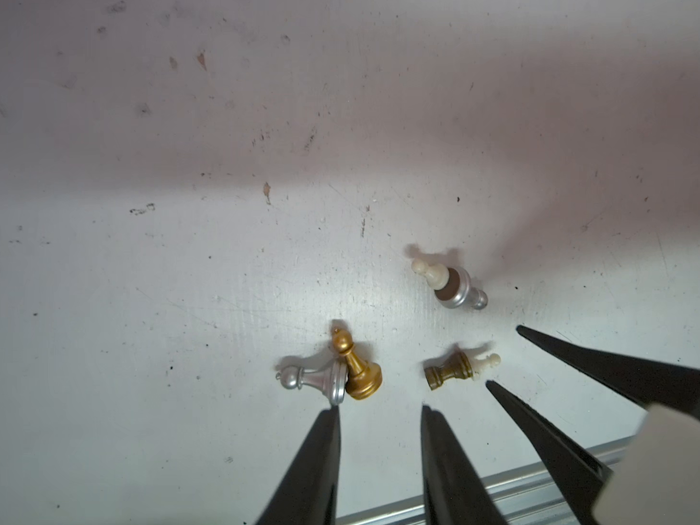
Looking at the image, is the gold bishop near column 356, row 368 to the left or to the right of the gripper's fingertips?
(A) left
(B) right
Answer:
(A) left
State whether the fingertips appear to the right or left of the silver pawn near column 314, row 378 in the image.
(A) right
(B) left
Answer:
(A) right
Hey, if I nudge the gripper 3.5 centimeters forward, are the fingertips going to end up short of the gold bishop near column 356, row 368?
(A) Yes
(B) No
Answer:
(A) Yes
